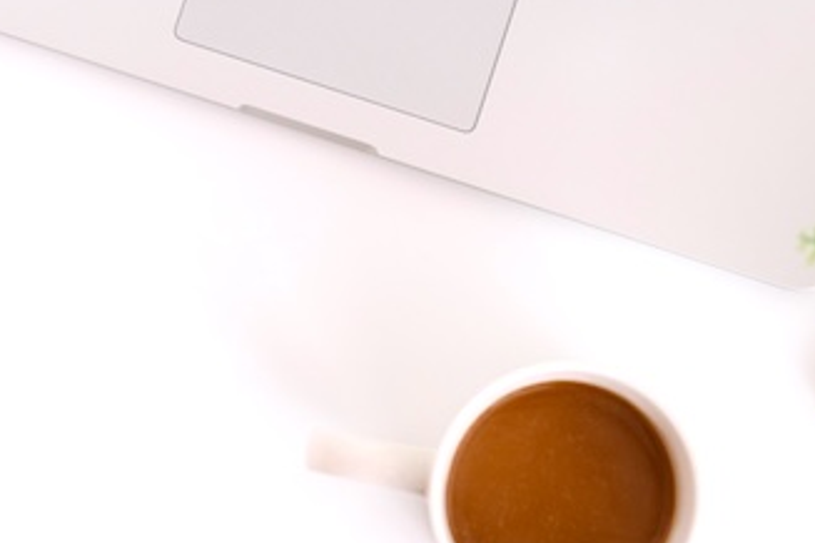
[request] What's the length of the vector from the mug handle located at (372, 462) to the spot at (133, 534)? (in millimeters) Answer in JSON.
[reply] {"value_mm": 100}
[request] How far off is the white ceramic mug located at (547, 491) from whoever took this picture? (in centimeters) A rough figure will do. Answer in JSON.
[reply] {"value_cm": 66}
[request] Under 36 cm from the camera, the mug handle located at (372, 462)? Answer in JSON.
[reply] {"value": false}
